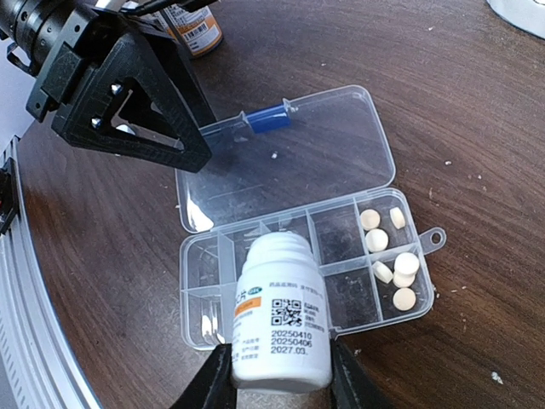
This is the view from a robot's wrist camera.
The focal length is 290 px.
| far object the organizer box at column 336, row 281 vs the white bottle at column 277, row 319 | The organizer box. |
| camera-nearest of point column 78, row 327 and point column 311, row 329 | Point column 311, row 329. |
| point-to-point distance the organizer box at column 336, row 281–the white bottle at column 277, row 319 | 0.071 m. |
